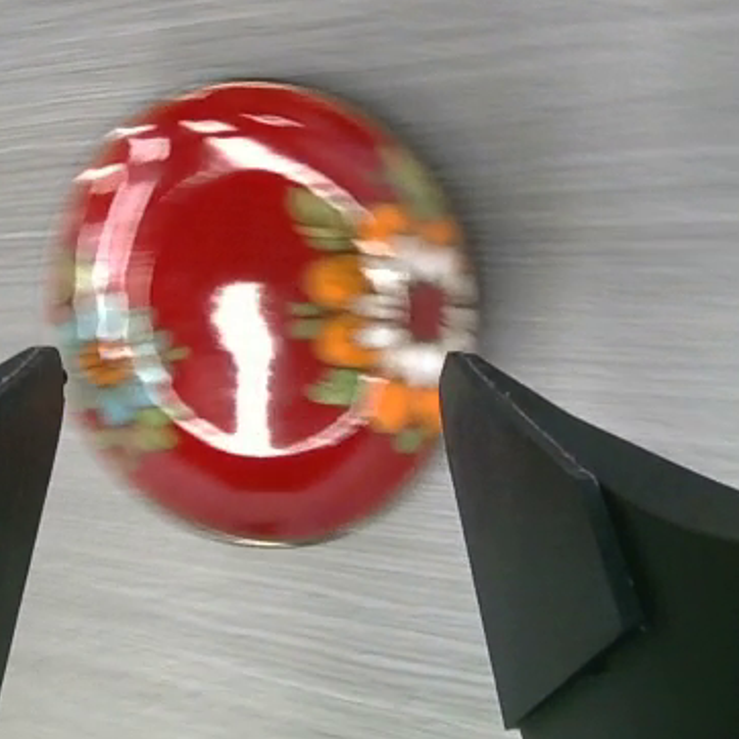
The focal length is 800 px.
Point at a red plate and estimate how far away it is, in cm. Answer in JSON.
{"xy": [266, 294], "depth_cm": 27.1}
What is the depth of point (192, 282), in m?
0.281
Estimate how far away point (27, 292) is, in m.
0.330
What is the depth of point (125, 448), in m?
0.295
